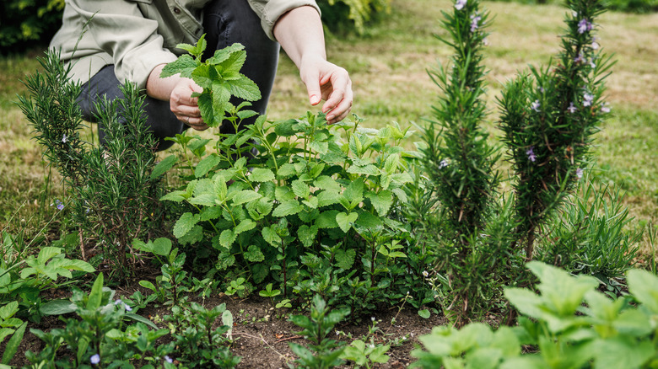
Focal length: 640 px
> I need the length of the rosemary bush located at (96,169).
1.5 feet.
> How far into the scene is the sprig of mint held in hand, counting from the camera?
4.2 feet.
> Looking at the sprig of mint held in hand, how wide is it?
0.6 feet.
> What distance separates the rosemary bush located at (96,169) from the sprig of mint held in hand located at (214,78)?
1.0 feet.
